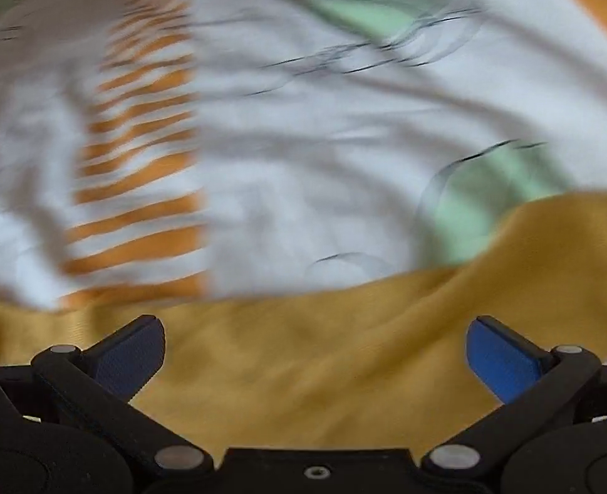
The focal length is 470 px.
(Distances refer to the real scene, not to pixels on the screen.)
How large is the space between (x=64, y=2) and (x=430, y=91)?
23.60 inches

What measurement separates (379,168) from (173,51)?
0.247 meters

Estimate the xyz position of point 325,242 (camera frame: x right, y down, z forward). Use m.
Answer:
(0.011, -0.002, 0.245)

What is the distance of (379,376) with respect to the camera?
196 millimetres

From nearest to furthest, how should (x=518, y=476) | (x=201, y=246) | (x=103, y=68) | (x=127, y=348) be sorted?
(x=518, y=476) → (x=127, y=348) → (x=201, y=246) → (x=103, y=68)

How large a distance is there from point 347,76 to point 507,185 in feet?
0.463

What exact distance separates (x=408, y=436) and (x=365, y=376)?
1.28 inches

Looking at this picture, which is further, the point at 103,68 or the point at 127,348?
the point at 103,68

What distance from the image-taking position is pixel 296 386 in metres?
0.199

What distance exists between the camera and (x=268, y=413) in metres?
0.195

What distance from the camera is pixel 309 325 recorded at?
0.721 ft

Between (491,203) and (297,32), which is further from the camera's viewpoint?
(297,32)

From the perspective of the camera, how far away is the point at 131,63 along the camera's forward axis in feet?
1.317

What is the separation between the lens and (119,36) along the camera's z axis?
0.447 m

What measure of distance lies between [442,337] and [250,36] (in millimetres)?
300

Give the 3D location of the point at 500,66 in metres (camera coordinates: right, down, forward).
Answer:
(0.136, -0.123, 0.284)

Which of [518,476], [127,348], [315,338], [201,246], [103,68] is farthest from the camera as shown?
[103,68]

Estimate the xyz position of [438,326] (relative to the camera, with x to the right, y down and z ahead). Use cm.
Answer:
(6.0, 3.6, 20.2)

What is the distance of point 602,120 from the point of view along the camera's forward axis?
24.0 centimetres

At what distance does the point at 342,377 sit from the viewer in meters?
0.197

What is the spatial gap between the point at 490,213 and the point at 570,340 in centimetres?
8.0

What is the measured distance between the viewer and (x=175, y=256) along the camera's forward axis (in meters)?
0.260

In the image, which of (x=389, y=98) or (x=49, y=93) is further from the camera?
(x=49, y=93)
